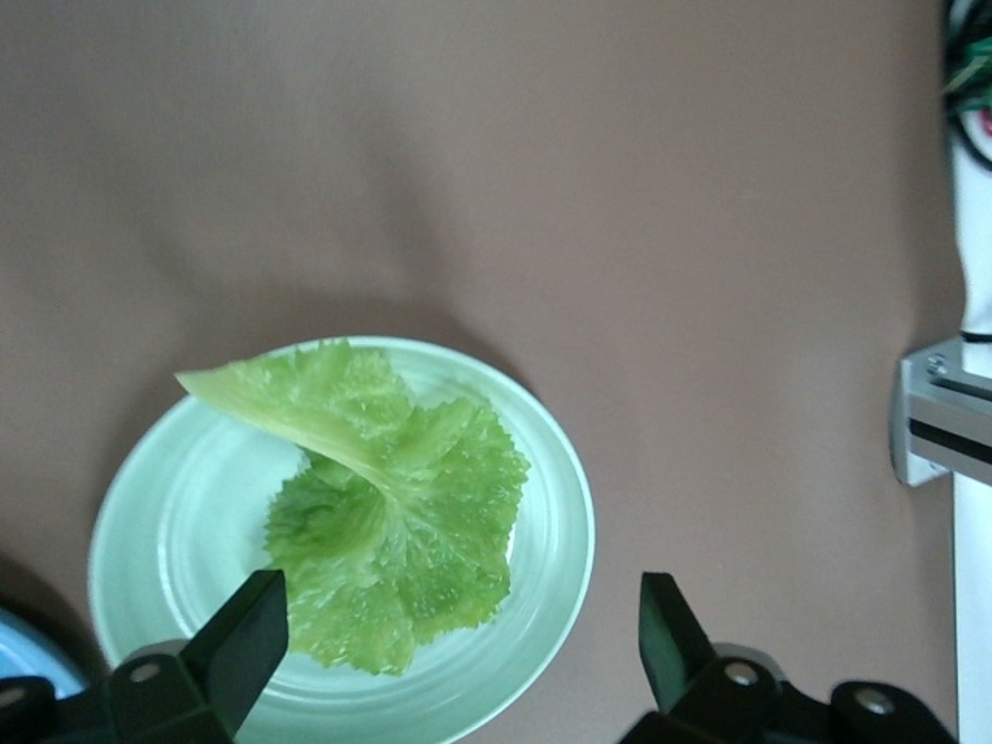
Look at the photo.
Given a maximum fingertip travel of 0.2 m, is the lettuce at (x=388, y=533) out of reach of the gripper?
No

Without touching the camera, which way should the plate at (x=180, y=523) be moved sideways so that it's centred horizontally in the frame?
right

Is 0.029 m of forward travel too little to carry the fingertips to the point where they line up with the plate at (x=180, y=523)?
Yes

